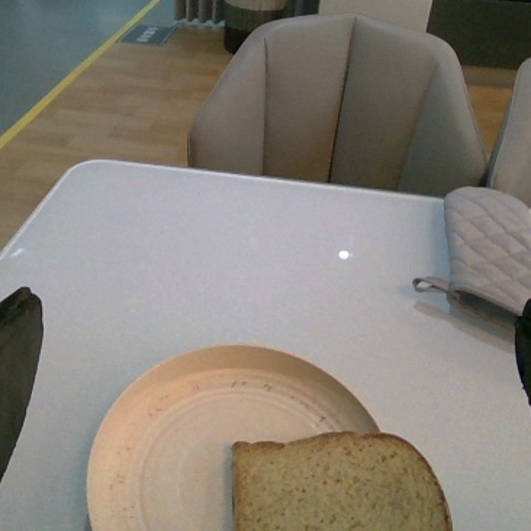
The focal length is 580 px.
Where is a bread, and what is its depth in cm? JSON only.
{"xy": [340, 485], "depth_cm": 38.8}
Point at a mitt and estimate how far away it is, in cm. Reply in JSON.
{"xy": [507, 256], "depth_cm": 64.5}
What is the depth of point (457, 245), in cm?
66.1
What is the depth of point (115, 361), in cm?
53.8
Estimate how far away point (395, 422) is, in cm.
48.6
